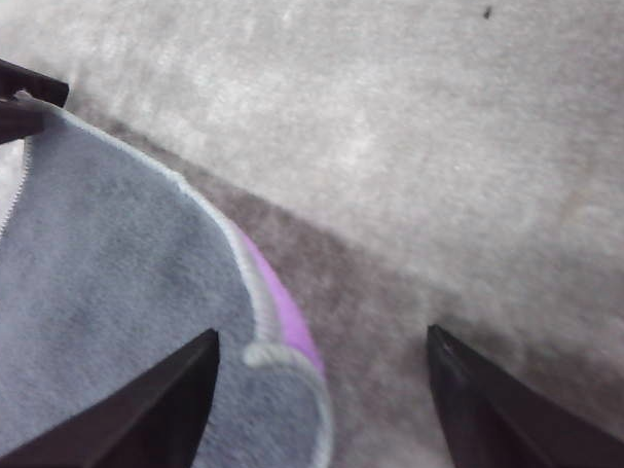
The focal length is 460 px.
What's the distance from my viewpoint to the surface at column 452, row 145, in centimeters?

13.7 cm

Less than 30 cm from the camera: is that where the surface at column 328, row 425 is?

Yes

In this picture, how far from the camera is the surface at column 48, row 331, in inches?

8.9 in

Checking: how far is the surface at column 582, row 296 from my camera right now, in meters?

0.109 m

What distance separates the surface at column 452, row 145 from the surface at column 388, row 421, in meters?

0.080 m

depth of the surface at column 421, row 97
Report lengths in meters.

0.147 m

